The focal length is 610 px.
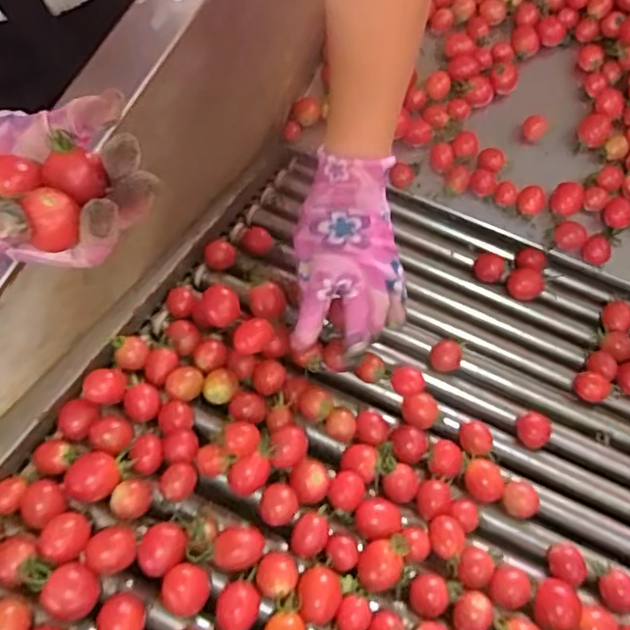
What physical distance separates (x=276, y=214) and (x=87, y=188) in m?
0.34

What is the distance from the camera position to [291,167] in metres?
0.68

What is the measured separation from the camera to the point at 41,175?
0.31 metres

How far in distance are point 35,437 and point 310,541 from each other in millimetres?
208

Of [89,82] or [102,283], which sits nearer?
[89,82]

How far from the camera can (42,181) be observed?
30.6 cm

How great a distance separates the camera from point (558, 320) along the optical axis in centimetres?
59.6

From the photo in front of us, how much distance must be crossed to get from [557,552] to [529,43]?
51.3 cm

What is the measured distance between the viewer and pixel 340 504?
1.449ft

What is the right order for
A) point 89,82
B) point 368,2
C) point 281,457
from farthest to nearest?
point 281,457 → point 89,82 → point 368,2

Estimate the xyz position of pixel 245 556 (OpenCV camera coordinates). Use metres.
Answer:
(-0.044, 0.158, 0.422)

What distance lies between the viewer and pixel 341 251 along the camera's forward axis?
0.47m

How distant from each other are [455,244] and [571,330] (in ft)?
0.49

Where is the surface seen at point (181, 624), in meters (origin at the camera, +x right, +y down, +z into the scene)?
(-0.082, 0.193, 0.407)

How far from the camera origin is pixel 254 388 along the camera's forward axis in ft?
1.63

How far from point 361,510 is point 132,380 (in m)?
0.20

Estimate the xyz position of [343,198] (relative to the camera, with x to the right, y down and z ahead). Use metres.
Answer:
(0.023, -0.093, 0.472)

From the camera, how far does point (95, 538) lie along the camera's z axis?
41.7cm

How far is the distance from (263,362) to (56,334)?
0.15m

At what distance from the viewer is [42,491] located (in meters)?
0.42

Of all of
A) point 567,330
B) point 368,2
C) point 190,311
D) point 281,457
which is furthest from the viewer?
point 567,330

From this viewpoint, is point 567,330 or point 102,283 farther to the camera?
point 567,330

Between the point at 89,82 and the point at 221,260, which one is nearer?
the point at 89,82
